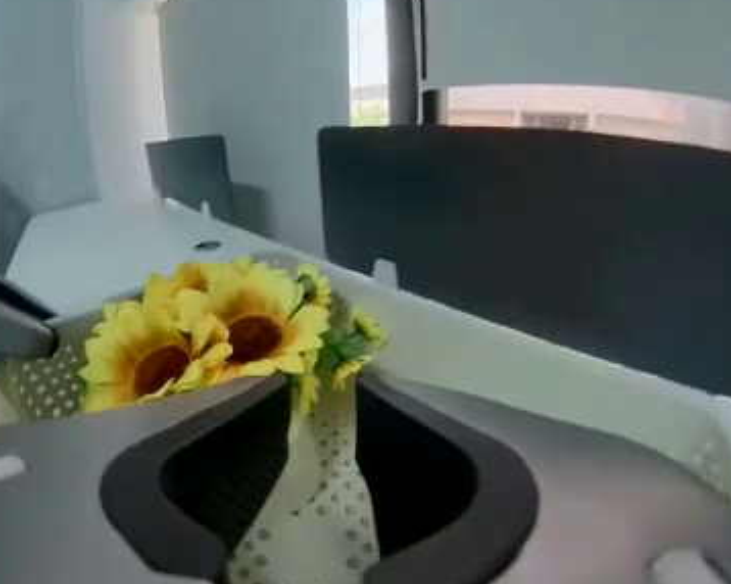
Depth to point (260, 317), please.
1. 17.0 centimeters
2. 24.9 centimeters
1. 17.0 centimeters
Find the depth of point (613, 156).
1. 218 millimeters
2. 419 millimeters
1. 218 millimeters
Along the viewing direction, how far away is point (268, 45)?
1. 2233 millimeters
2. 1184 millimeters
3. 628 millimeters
3. 628 millimeters
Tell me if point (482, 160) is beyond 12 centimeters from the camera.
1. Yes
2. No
1. Yes
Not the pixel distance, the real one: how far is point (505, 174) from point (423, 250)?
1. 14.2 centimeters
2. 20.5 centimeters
1. 14.2 centimeters
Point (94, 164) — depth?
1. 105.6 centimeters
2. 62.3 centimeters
1. 105.6 centimeters
